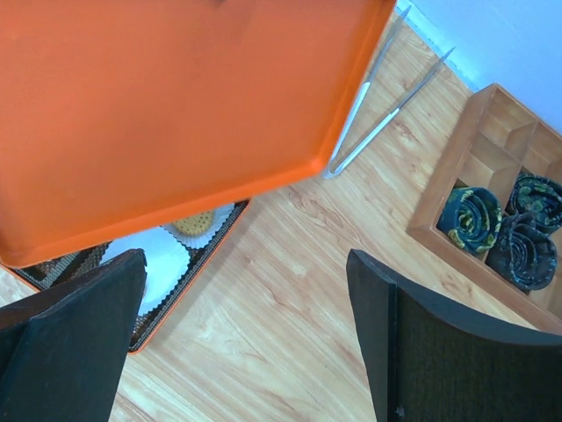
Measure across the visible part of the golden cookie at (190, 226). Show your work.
Real span ≈ 3.8 cm
Opposite edges: (178, 230), (211, 220)
Span in pixels = √((211 − 178)² + (230 − 220)²) = 34 px
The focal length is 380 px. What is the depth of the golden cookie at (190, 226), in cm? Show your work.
Distance = focal length × real span ÷ span in pixels = 380 × 3.8 ÷ 34 = 42.5 cm
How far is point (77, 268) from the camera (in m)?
0.377
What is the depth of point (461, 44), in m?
0.574
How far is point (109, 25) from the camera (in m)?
0.211
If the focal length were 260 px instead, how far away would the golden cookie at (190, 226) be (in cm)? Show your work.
Distance = focal length × real span ÷ span in pixels = 260 × 3.8 ÷ 34 = 29.1 cm
